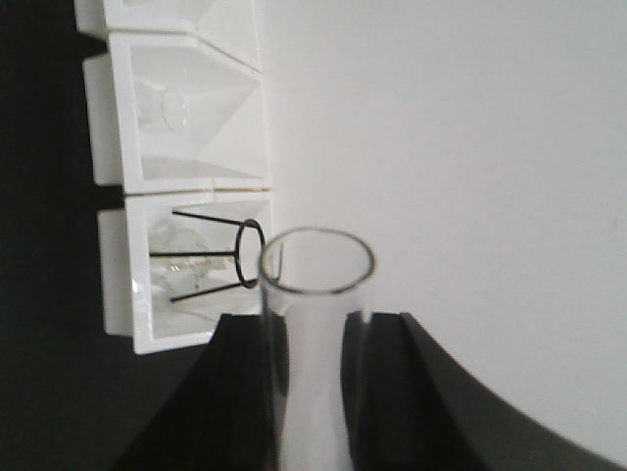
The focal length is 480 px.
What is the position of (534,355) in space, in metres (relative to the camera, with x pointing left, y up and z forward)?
(-0.272, -0.166, 0.609)

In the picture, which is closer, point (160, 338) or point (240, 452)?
point (240, 452)

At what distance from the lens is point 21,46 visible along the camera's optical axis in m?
0.450

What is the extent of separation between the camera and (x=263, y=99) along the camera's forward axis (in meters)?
0.663

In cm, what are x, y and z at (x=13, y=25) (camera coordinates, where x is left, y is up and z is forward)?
(27.7, 18.1, 44.4)

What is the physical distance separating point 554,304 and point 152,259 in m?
0.477

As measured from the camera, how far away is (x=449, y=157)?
0.610 meters

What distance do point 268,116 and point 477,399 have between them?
61.5 centimetres

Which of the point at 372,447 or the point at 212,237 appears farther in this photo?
the point at 212,237

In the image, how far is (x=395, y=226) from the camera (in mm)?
634

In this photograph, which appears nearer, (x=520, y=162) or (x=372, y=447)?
(x=372, y=447)

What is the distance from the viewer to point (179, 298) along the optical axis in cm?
60.6

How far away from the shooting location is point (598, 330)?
0.585 metres

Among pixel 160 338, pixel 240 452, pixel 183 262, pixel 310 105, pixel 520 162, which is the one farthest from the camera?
pixel 310 105

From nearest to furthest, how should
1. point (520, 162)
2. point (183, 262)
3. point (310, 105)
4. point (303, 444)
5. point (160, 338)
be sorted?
point (303, 444), point (160, 338), point (183, 262), point (520, 162), point (310, 105)

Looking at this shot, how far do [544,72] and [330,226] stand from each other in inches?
12.51

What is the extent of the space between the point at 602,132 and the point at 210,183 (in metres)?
0.453

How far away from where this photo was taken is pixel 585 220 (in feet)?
1.899

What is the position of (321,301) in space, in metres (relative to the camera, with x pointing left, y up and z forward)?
(-0.001, -0.016, 0.100)

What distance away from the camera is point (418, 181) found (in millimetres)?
622

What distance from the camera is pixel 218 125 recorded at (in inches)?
26.19

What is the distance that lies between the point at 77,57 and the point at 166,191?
17.2cm

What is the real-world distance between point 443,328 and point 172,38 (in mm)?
468
